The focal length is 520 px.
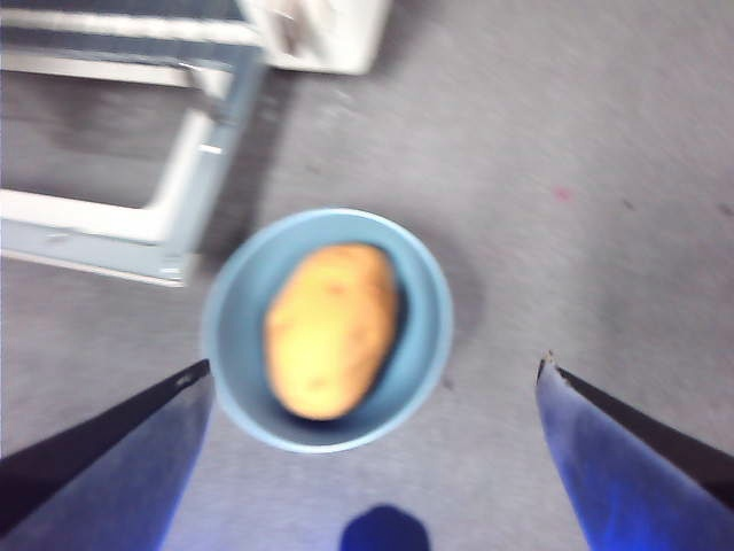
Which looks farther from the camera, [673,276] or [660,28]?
[660,28]

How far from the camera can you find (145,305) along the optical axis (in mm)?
334

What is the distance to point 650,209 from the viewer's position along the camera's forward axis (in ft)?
1.005

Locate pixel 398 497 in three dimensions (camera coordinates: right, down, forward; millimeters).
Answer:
(12, 118, 273)

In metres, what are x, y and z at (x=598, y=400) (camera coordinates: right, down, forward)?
(0.036, 0.021, 0.085)

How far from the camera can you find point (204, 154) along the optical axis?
32.0 centimetres

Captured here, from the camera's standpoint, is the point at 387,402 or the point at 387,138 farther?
the point at 387,138

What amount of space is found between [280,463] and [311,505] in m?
0.010

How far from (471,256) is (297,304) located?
4.48 inches

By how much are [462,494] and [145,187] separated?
1.165 feet

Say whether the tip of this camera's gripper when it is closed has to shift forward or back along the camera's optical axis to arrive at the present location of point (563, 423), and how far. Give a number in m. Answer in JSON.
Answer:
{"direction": "back", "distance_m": 0.040}

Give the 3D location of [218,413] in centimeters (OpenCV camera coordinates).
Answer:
(-9.3, 8.2, 30.5)

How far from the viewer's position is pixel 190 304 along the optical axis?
12.99 inches

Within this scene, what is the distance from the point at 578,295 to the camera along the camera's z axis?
29.6 centimetres

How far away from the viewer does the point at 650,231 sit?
0.991 ft

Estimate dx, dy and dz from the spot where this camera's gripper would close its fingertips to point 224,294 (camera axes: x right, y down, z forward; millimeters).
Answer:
(-79, -15, 136)

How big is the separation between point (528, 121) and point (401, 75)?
0.095 m

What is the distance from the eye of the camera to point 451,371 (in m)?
0.292

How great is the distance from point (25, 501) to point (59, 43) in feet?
1.288

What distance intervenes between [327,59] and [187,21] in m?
0.090

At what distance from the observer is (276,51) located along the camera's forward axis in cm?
32.6

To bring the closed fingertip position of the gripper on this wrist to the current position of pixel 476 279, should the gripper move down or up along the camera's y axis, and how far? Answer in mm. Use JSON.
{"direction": "up", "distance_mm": 22}

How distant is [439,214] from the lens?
325mm

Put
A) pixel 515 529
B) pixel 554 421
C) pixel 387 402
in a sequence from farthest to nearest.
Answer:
pixel 387 402, pixel 554 421, pixel 515 529

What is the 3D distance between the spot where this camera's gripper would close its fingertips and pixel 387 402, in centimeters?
14.2

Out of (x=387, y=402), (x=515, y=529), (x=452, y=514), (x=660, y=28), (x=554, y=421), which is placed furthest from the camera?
(x=660, y=28)

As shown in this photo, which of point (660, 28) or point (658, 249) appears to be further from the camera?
point (660, 28)
